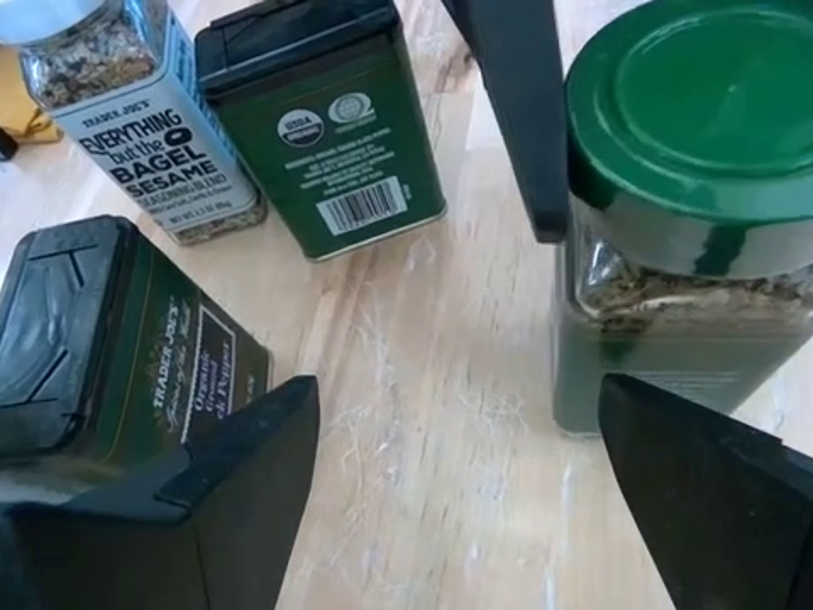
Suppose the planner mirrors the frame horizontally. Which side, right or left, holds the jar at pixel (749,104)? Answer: left
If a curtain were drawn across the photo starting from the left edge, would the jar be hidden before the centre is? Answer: no
